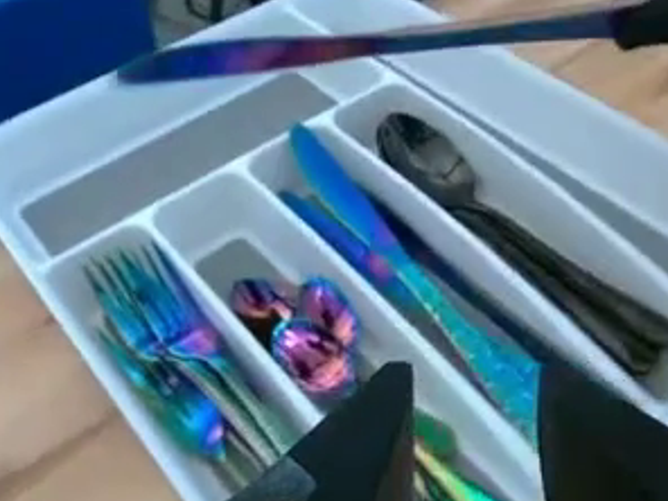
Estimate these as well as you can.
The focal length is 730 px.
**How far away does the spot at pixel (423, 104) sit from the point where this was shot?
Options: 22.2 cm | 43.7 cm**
43.7 cm

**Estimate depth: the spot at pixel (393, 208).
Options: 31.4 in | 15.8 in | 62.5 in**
15.8 in

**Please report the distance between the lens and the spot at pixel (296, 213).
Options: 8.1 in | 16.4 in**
16.4 in

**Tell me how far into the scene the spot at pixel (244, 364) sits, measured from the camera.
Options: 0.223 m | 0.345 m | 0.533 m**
0.345 m

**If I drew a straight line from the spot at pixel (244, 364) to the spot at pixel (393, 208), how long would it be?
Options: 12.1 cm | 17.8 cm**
12.1 cm

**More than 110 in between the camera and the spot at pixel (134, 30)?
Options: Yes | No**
No

